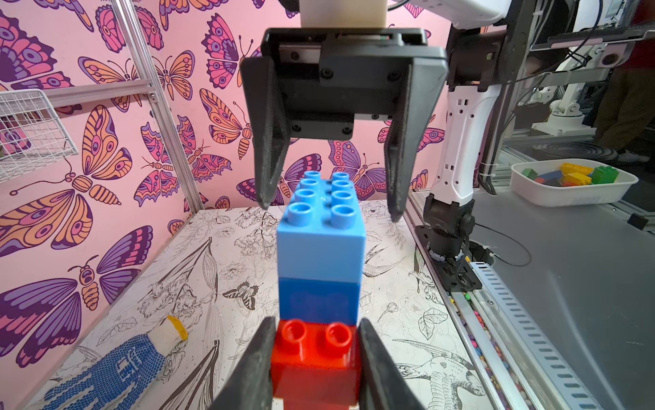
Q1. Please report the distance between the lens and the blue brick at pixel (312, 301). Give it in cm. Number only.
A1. 8.9

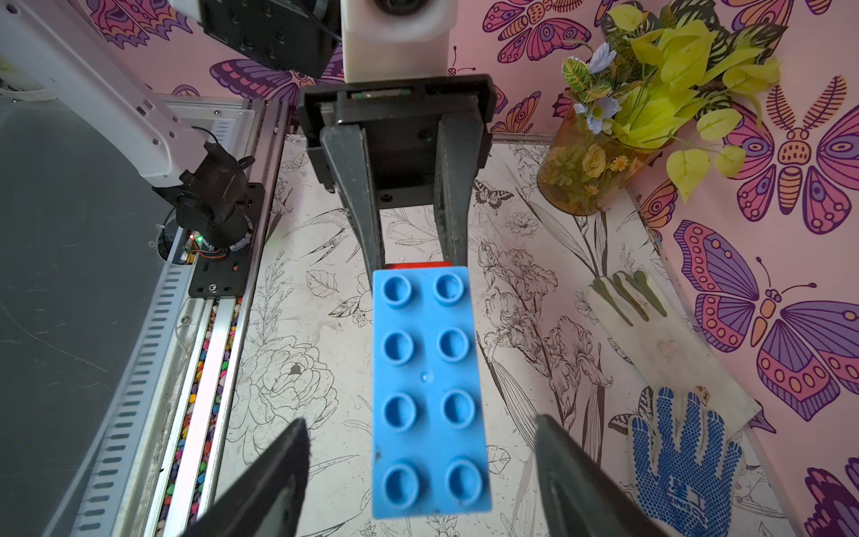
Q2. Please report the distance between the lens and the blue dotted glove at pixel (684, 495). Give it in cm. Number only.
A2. 38.6

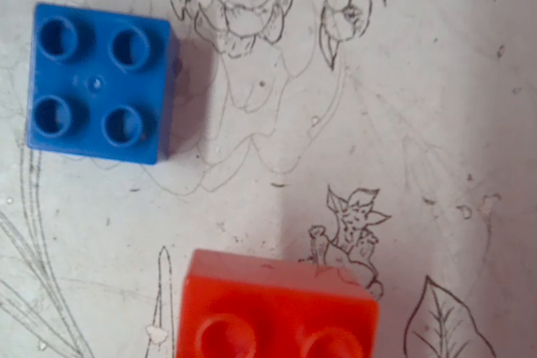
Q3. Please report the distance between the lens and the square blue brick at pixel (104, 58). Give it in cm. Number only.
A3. 10.3

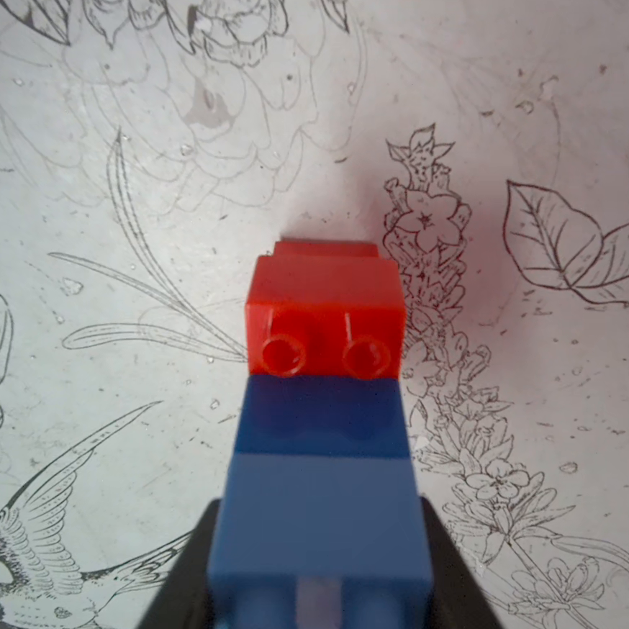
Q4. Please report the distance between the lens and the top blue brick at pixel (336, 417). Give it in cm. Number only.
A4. 9.3

